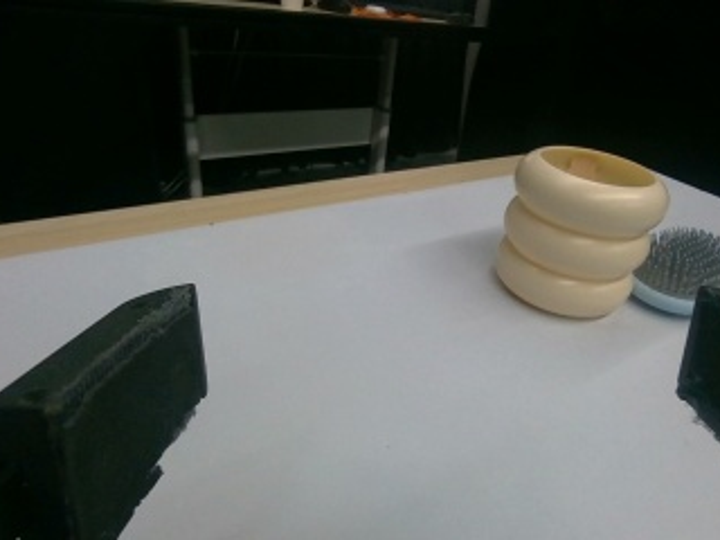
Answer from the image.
Question: So is pixel (284,59) further from the camera than 3 m, would you say?
Answer: Nope

Question: I'm trying to figure out if pixel (622,356) or pixel (361,178) is closer to the camera. Which?
Answer: Pixel (622,356)

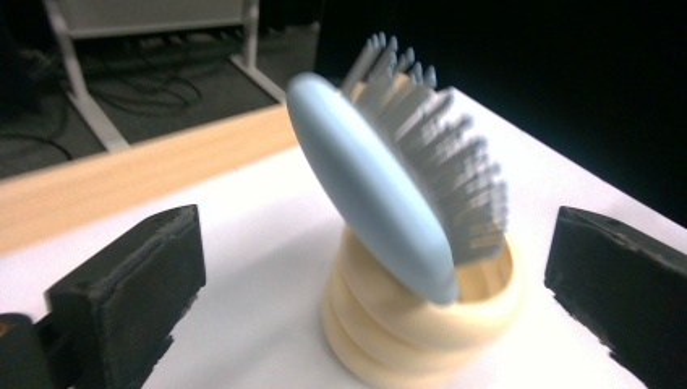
Question: So is pixel (303,36) further from the camera than 1 m, would you say?
Answer: Yep

Question: I'm trying to figure out if pixel (302,55) or pixel (537,230) is closer to the camera. Which?
Answer: Pixel (537,230)

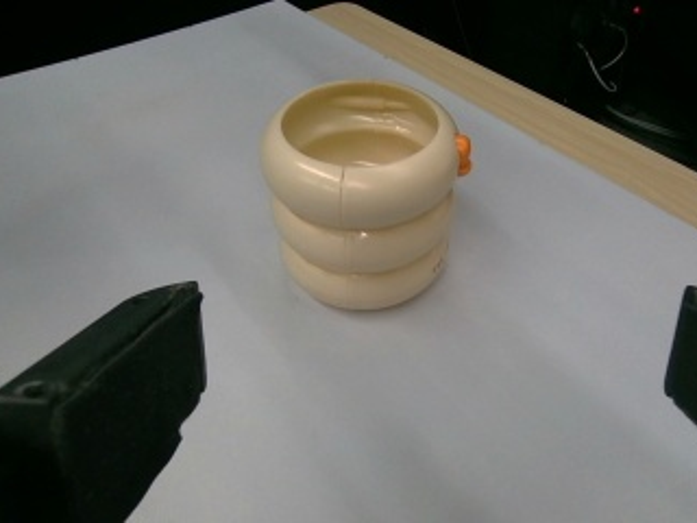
Question: So is pixel (495,171) further from the camera than 0.2 m, would you say?
Answer: Yep

Question: I'm trying to figure out if pixel (284,136) or pixel (109,441) is closer to the camera. Which?
Answer: Pixel (109,441)

